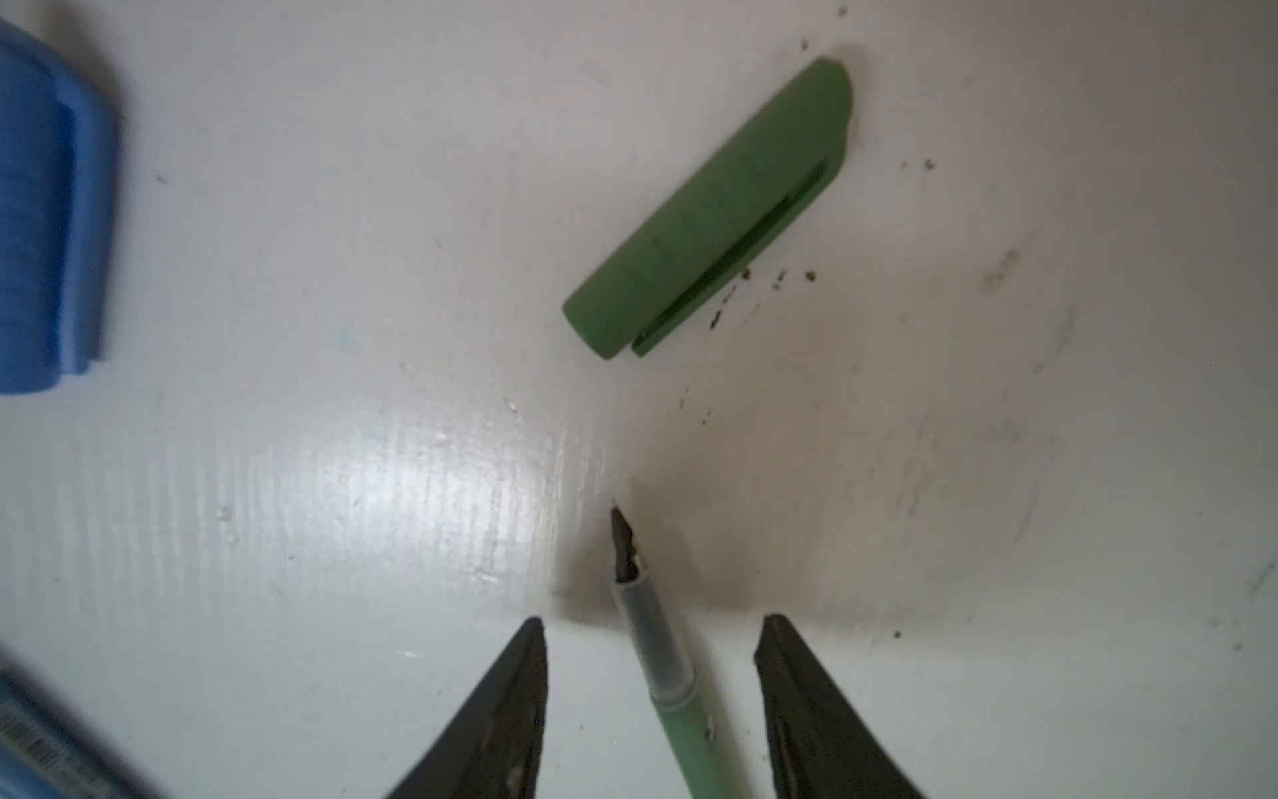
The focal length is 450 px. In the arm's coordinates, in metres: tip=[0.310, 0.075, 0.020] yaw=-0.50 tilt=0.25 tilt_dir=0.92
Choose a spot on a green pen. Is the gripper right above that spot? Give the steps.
Green pen: at (674, 718)
Spot straight below the gripper: (649, 629)
Gap right in the image ~ 0.006 m
Gap up in the image ~ -0.022 m
Image right, in the arm's axes = (cos(yaw), sin(yaw)) = (cos(-0.50), sin(-0.50)) = (0.878, -0.479)
Image up, in the arm's axes = (-sin(yaw), cos(yaw)) = (0.479, 0.878)
Move = gap right * image right + gap up * image up = 0.006 * (0.878, -0.479) + (-0.022) * (0.479, 0.878) = (-0.005, -0.022) m
Goal = tip + move = (0.310, 0.075) + (-0.005, -0.022) = (0.305, 0.053) m
Length of the move = sqrt((-0.005)**2 + (-0.022)**2) = 0.023 m
Lined up (within 0.02 m)? 0.023 >= 0.02, so no
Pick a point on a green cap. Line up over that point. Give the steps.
Green cap: at (713, 208)
Spot straight below the gripper: (649, 629)
Gap right in the image ~ 0.011 m
Gap up in the image ~ 0.080 m
Image right, in the arm's axes = (cos(yaw), sin(yaw)) = (cos(-0.50), sin(-0.50)) = (0.878, -0.479)
Image up, in the arm's axes = (-sin(yaw), cos(yaw)) = (0.479, 0.878)
Move = gap right * image right + gap up * image up = 0.011 * (0.878, -0.479) + 0.080 * (0.479, 0.878) = (0.048, 0.065) m
Goal = tip + move = (0.310, 0.075) + (0.048, 0.065) = (0.358, 0.140) m
Length of the move = sqrt(0.048**2 + 0.065**2) = 0.081 m
Already lined up (within 0.02 m)? 0.081 >= 0.02, so no
